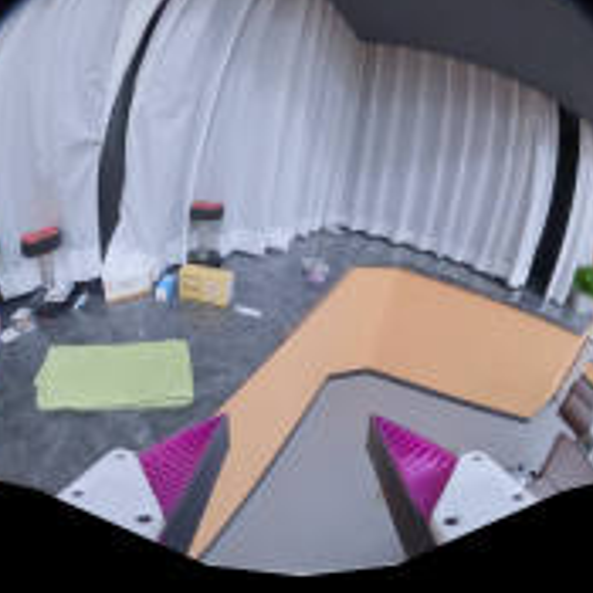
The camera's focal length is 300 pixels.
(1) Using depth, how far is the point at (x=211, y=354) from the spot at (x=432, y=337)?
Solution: approximately 5.1 ft
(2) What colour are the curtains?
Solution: The curtains are white.
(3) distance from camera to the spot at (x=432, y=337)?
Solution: approximately 6.0 ft
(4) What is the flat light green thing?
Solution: A folded cloth or towel
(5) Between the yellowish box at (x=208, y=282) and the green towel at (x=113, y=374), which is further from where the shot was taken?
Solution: the yellowish box
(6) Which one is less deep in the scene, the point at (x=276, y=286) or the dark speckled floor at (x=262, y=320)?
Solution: the dark speckled floor at (x=262, y=320)
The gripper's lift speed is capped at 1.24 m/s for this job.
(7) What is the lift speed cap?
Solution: 1.24 m/s
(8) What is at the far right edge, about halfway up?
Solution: A green plant
